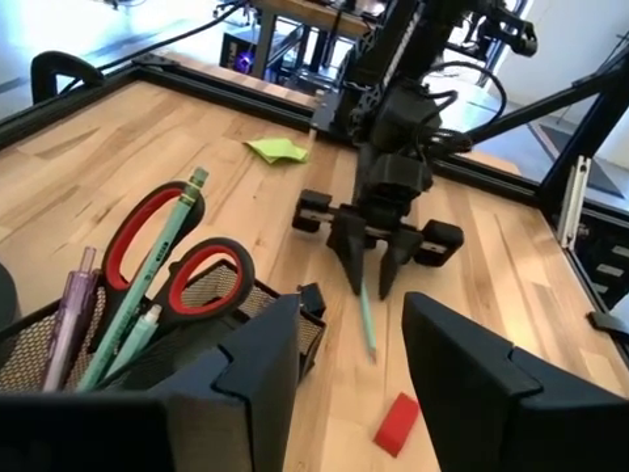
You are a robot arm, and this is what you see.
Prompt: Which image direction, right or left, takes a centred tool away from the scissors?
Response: right

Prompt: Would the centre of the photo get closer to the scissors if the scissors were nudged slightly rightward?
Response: yes

